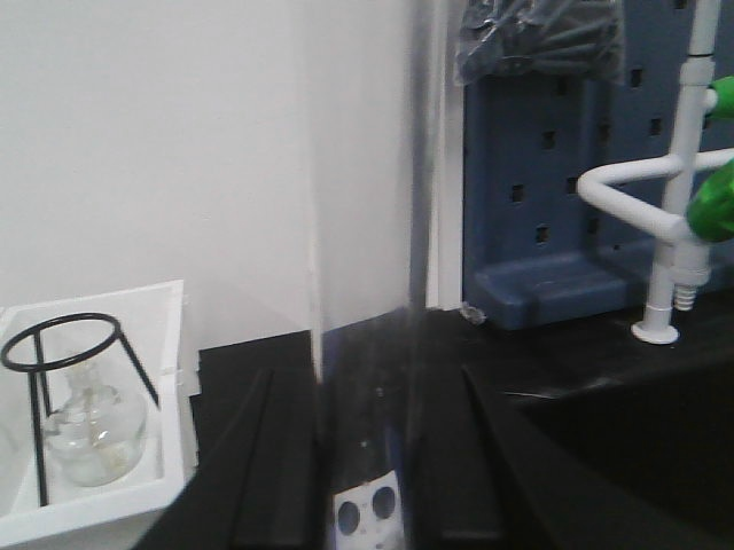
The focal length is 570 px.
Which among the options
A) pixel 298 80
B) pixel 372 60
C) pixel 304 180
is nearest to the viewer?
pixel 372 60

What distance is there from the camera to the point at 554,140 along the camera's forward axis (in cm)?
61.9

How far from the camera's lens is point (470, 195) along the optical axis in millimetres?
628

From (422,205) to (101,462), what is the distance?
17.73 inches

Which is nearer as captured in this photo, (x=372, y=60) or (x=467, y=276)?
(x=372, y=60)

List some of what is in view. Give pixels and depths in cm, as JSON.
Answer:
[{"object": "rack", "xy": [367, 507], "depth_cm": 9.6}]

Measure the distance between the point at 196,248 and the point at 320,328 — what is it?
1.783 feet

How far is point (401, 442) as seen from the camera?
0.10 metres

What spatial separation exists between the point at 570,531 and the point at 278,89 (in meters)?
0.56

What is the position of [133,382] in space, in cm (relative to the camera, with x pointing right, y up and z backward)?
(-19.5, -10.4, -48.0)

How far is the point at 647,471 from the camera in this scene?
0.55 meters

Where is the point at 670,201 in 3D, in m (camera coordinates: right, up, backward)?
(0.278, 0.052, -0.525)

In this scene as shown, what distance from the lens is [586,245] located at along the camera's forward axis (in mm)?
672

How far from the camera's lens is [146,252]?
604 millimetres

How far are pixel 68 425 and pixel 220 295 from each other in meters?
0.23

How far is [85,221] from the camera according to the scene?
1.899ft

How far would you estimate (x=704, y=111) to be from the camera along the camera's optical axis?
49.2 centimetres

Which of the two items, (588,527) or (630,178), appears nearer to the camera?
(588,527)
